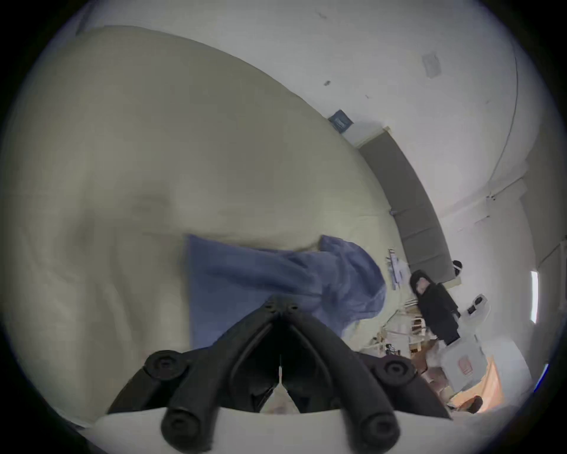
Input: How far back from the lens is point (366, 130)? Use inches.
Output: 43.0 inches
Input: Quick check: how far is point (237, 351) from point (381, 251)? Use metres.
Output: 0.651 metres
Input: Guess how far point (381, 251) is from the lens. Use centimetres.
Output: 57.3 centimetres
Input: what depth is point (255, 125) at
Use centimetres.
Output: 31.2 centimetres
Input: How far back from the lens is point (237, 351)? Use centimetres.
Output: 5.6 centimetres
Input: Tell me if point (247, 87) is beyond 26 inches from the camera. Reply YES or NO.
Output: NO
